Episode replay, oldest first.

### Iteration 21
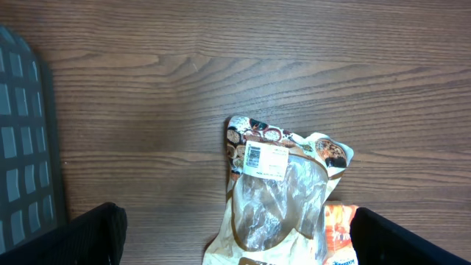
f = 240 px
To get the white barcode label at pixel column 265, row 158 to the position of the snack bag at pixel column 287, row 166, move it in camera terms 2.4cm right, 0.9cm down and 0.1cm forward.

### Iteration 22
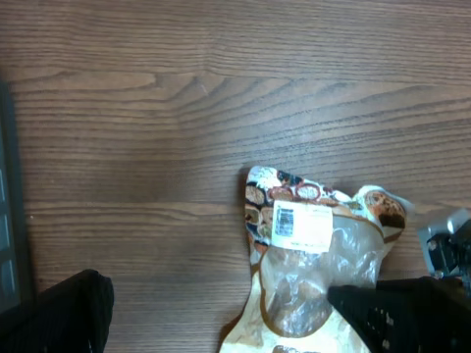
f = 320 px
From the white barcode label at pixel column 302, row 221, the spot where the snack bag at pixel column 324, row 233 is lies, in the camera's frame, 1.8cm right, 1.1cm down and 0.1cm forward.
